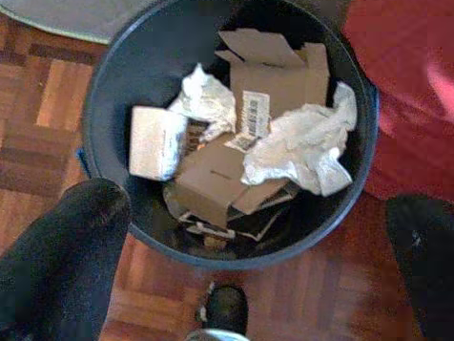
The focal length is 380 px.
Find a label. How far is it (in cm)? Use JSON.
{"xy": [256, 102], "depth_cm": 49.9}
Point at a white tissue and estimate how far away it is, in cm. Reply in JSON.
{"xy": [204, 100], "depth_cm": 51.9}
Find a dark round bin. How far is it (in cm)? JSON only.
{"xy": [171, 36], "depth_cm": 42.8}
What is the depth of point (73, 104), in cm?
67.0
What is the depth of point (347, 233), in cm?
63.2
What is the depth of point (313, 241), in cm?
37.0
